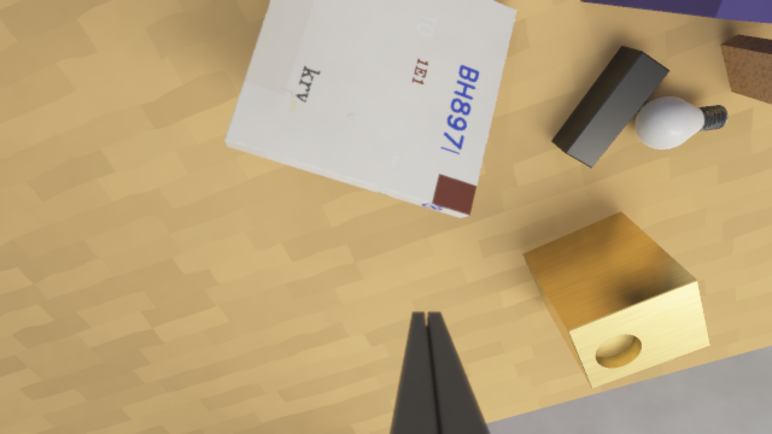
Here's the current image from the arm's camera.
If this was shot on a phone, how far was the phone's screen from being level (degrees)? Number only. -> 29
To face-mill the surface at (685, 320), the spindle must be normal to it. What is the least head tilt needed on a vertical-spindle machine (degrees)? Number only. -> 0
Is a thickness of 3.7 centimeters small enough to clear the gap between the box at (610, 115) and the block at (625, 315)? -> yes
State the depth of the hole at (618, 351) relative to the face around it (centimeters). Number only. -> 0.8
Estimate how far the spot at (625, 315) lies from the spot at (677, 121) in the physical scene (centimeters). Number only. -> 10.8
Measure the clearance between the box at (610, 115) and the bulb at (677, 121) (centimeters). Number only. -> 0.8
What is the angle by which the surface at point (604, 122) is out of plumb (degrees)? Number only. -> 90
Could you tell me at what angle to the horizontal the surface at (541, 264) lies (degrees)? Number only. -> 90
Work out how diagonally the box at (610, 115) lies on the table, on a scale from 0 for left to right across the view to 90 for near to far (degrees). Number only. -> 61
